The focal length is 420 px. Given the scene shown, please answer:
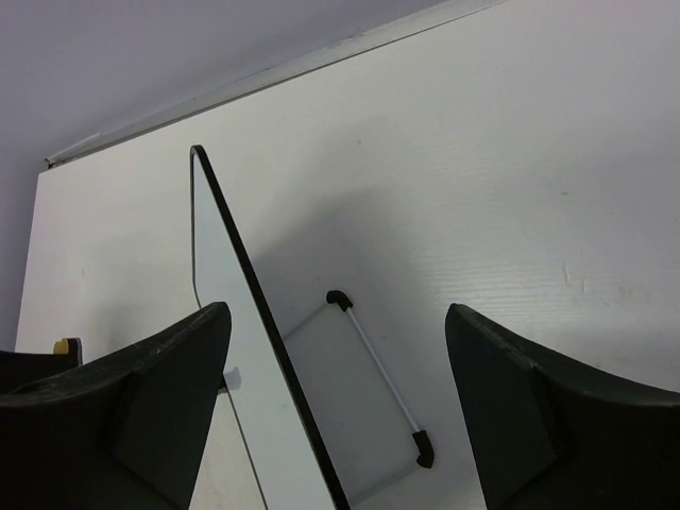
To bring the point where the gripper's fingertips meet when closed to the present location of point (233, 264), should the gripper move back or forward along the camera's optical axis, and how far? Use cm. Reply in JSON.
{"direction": "forward", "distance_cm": 9.8}

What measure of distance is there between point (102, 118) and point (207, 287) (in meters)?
0.421

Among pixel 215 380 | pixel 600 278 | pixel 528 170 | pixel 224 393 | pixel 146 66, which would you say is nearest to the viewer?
pixel 215 380

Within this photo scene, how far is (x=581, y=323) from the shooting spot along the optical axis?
0.265 metres

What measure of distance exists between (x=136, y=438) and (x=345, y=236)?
11.77 inches

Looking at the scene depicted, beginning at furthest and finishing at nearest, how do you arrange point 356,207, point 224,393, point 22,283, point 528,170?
point 22,283, point 224,393, point 356,207, point 528,170

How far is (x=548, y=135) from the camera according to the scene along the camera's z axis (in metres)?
0.296

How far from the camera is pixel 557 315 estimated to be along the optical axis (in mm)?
274

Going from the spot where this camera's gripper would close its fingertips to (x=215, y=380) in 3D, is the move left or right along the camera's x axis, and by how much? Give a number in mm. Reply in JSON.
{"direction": "left", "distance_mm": 36}

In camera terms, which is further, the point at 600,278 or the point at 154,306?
the point at 154,306

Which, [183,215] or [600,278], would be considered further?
[183,215]

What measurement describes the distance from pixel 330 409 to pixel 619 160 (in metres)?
0.282

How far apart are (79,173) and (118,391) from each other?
0.721 m

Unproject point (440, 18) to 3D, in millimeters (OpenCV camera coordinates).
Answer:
(91, -210, 370)

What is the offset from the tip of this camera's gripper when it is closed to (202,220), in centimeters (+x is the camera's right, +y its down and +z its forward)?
(-9.6, -4.3, 15.5)

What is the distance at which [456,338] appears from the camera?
133mm

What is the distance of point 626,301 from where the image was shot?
0.254 metres

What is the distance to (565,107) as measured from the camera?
293 mm

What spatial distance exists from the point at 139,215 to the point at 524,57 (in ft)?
1.586

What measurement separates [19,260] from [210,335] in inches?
32.57

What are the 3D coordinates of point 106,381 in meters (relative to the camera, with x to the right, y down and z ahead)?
(-0.043, 0.024, 0.078)

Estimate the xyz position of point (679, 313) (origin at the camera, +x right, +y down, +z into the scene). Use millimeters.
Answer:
(198, 35, 240)

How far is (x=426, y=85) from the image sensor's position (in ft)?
1.170

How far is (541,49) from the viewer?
310 millimetres

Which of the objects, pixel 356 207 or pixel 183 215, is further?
pixel 183 215

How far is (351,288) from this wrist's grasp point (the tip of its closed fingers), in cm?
21.3

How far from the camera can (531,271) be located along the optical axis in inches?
11.30
